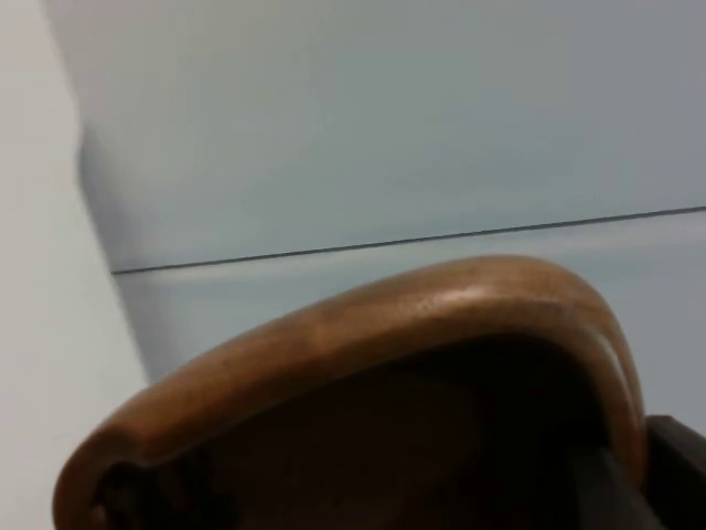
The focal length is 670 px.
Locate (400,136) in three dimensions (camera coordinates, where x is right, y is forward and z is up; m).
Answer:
(0.036, 0.498, 0.109)

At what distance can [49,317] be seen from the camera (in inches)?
19.56

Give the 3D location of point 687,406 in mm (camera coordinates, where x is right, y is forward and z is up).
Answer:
(260, 525, -95)

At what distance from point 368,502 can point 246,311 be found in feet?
1.514

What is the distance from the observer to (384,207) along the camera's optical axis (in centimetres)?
52.0

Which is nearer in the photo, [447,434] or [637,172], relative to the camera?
[447,434]

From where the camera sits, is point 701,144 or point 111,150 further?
point 111,150

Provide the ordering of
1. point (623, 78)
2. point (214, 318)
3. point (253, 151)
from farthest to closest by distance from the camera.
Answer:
point (214, 318) > point (253, 151) > point (623, 78)

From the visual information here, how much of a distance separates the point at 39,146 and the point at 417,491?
0.469m

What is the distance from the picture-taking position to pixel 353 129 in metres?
0.502

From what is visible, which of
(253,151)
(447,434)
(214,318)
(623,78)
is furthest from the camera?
(214,318)

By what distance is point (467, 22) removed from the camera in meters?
0.463

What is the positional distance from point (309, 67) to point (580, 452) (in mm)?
435

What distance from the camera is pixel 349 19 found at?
0.470 m

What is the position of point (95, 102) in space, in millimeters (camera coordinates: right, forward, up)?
(-208, 549, 148)

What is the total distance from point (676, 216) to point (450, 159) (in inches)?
6.58

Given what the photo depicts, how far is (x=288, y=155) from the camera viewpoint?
52.1 cm

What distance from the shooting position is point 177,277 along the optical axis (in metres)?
0.589

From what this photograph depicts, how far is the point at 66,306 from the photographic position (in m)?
0.514

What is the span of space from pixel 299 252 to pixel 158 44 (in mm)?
191

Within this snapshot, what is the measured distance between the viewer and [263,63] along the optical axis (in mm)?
499

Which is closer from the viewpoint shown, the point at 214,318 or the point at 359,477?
the point at 359,477

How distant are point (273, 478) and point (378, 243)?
41.6 cm
